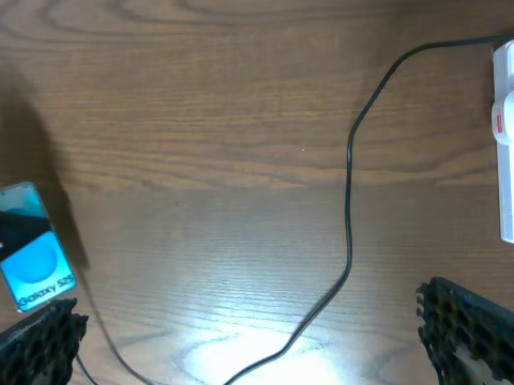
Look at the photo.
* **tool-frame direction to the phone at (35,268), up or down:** Down.
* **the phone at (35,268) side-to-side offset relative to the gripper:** 24.4cm left.
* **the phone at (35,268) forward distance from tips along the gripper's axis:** 26.8cm.
